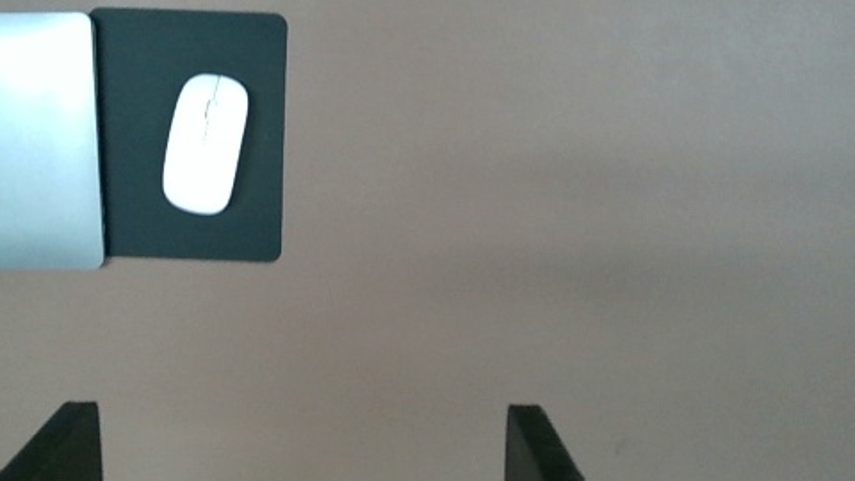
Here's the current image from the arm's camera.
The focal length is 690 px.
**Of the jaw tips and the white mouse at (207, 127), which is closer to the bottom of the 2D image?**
The jaw tips are closer to the bottom edge than the white mouse at (207, 127).

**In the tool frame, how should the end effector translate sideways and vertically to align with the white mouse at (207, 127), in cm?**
Move the gripper 10.2 cm left and 6.9 cm up.

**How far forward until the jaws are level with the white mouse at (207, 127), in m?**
About 0.401 m along the axis.

